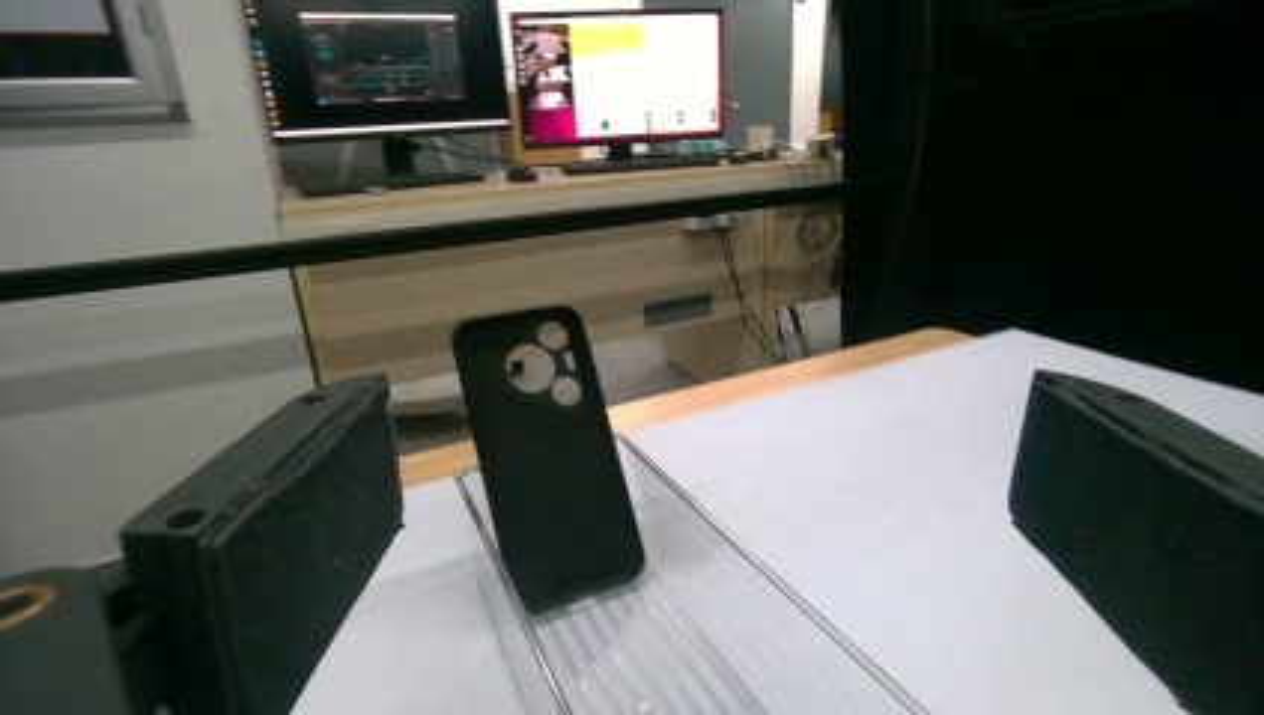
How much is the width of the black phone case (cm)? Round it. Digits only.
8
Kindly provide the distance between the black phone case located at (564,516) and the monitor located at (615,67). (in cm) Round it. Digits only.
171
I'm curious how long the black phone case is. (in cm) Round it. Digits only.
16
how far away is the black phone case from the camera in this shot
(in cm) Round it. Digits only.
36
